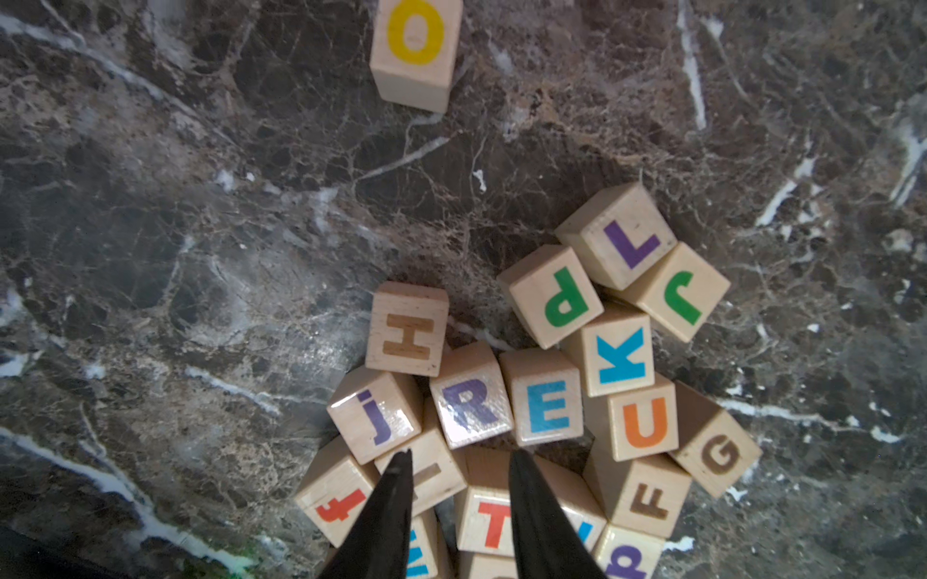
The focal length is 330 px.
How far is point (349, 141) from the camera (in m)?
0.146
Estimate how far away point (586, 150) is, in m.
0.153
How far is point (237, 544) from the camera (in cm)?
16.6
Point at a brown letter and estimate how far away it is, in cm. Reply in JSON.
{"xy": [729, 451], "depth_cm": 14.3}
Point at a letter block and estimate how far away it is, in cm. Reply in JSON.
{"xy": [548, 290], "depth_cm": 12.9}
